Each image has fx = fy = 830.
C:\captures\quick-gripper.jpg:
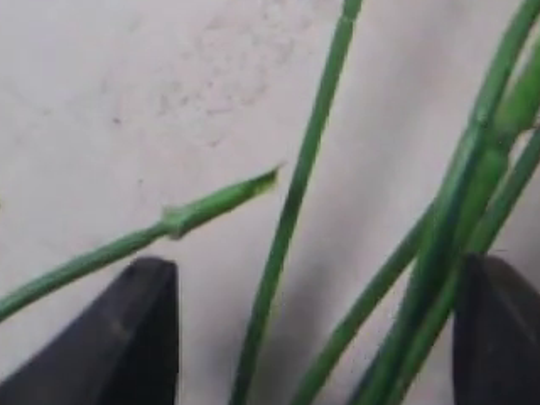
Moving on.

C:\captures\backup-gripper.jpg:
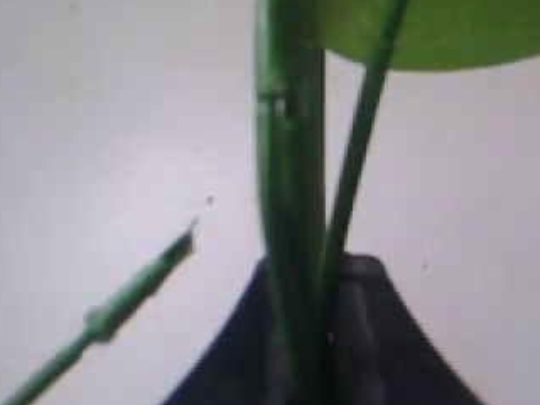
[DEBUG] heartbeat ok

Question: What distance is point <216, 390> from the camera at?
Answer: About 84 mm

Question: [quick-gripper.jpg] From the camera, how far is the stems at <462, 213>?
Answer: About 140 mm

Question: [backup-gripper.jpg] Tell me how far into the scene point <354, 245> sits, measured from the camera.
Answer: About 404 mm

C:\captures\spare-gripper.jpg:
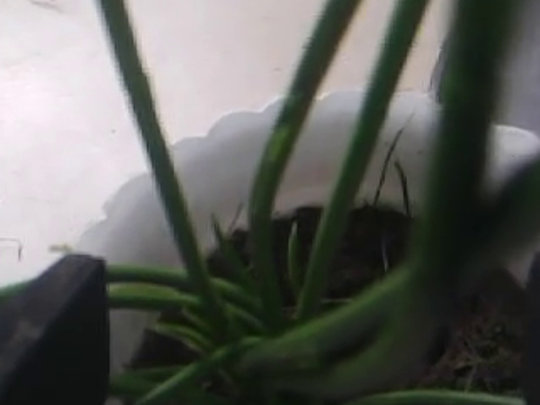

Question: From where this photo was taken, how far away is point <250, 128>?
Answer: About 187 mm

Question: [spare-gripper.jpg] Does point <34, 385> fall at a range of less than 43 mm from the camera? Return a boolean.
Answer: False

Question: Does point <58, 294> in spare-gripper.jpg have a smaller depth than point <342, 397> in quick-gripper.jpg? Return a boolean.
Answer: True

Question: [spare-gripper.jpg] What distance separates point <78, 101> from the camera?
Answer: About 293 mm

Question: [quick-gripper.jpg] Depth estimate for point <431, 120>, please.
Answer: About 143 mm

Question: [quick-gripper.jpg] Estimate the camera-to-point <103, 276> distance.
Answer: About 153 mm

